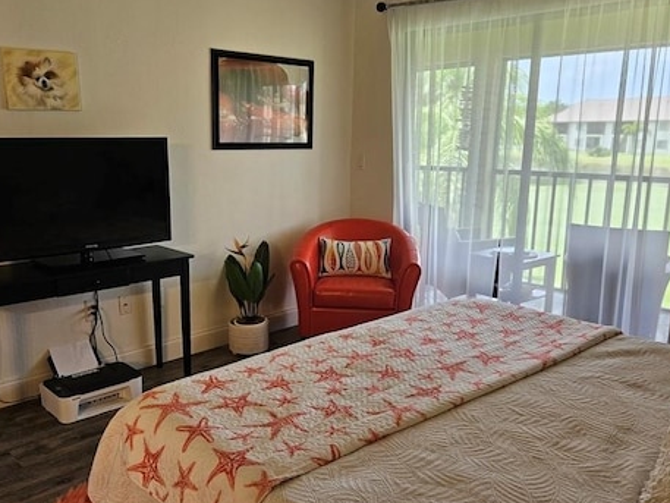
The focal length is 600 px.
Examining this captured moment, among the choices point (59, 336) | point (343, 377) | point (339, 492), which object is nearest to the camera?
point (339, 492)

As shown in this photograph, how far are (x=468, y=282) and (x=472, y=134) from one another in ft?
3.23

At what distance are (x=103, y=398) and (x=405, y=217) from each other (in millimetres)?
2426

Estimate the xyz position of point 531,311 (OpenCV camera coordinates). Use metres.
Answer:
(0.88, 0.27, 2.77)

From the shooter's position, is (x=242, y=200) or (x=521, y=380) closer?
(x=521, y=380)

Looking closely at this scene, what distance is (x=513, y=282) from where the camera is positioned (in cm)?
399

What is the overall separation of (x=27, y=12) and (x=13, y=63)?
0.27 m

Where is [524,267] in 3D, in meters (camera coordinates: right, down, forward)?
(1.19, 0.10, 3.92)

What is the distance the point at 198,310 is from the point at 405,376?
7.37 feet

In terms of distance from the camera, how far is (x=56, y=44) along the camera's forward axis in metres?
3.07

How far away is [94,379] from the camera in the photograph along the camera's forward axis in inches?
123

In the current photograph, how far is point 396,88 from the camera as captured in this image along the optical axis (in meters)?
4.36

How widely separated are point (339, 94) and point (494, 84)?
1222mm

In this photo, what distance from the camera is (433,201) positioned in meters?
4.29

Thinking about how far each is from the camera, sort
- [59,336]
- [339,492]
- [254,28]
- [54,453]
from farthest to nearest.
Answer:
[254,28] > [59,336] > [54,453] > [339,492]

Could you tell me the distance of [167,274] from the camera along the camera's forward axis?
3.27 meters

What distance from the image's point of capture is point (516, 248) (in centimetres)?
394

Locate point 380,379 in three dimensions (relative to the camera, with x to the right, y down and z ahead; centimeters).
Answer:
(15, 42, 201)

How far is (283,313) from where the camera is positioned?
4.52 meters

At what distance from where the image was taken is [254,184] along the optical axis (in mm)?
4148

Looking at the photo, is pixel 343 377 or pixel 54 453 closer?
pixel 343 377

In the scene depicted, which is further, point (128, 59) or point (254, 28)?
point (254, 28)

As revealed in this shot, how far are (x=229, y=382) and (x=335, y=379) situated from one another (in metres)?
0.35
